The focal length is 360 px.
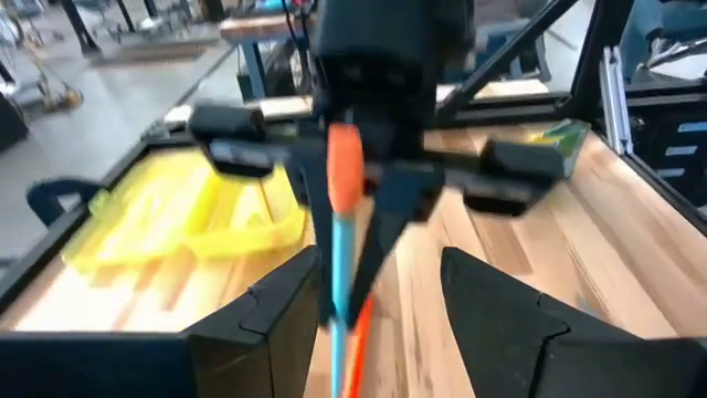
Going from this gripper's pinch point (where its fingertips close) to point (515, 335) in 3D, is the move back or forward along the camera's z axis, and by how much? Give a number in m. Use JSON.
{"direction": "back", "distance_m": 0.042}

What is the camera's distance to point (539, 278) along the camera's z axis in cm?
34.3

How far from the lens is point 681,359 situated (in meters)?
0.04

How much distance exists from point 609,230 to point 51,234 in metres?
0.66

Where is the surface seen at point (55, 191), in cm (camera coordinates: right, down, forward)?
(-41.3, -1.4, 48.7)

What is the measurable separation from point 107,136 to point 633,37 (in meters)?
3.57

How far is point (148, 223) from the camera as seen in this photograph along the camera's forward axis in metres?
0.46

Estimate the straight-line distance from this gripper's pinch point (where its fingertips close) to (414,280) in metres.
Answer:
0.26

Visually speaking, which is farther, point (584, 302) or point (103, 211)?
point (103, 211)

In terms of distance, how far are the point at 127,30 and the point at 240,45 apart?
478.0 centimetres

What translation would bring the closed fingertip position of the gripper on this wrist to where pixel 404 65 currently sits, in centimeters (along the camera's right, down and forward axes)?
(1.1, -7.7, 4.2)

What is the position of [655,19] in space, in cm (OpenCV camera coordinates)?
(157.9, -96.1, 186.7)

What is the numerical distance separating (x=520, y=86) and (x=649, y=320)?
492 mm

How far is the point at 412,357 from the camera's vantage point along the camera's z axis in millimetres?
294

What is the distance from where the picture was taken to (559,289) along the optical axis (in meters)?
0.33

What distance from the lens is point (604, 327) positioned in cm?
6.2

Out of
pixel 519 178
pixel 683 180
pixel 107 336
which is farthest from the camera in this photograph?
pixel 683 180

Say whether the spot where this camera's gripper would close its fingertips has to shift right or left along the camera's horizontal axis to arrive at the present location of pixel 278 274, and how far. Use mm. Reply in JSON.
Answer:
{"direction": "left", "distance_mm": 28}

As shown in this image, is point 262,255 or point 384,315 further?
point 262,255

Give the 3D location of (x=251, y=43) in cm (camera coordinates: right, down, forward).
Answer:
(-45.0, -68.0, 153.2)

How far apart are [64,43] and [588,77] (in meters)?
6.18

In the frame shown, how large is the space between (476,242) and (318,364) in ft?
0.68

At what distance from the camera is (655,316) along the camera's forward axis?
0.987 ft

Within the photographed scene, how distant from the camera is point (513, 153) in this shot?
0.17 m

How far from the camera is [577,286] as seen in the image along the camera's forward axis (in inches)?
13.05

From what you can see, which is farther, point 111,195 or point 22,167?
point 22,167

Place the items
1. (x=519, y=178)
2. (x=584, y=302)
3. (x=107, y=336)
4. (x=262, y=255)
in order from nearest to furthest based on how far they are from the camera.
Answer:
1. (x=107, y=336)
2. (x=519, y=178)
3. (x=584, y=302)
4. (x=262, y=255)
